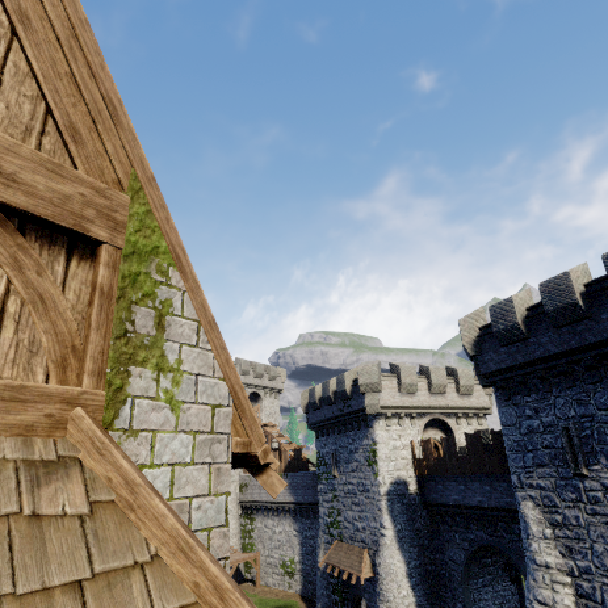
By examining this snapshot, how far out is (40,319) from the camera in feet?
7.24

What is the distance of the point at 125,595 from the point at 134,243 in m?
1.87

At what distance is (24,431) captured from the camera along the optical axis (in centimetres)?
195

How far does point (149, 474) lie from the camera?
236cm

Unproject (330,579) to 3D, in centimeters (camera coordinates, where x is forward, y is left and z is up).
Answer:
(3070, -194, -2027)

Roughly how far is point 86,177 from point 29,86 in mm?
613

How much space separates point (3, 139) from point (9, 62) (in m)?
0.60

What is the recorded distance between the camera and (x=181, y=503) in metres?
2.48

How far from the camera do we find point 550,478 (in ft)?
52.3

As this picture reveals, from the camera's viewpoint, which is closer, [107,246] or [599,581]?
[107,246]

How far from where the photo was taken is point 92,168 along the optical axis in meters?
2.65

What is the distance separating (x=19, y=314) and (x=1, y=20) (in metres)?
1.75

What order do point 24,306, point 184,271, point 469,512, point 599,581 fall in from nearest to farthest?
point 24,306, point 184,271, point 599,581, point 469,512

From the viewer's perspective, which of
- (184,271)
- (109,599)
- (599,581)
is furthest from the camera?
(599,581)

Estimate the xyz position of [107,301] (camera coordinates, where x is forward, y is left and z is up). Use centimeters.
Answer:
(245, 114, 1)

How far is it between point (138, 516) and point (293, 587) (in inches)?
1700

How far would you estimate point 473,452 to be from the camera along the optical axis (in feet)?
74.9

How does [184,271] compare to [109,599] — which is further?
[184,271]

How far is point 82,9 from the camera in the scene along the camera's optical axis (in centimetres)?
281

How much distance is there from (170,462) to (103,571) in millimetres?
762

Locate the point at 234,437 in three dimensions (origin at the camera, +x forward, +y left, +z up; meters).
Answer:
(2.92, 0.48, -0.93)

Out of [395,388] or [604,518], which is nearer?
[604,518]

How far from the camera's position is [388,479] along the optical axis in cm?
2632
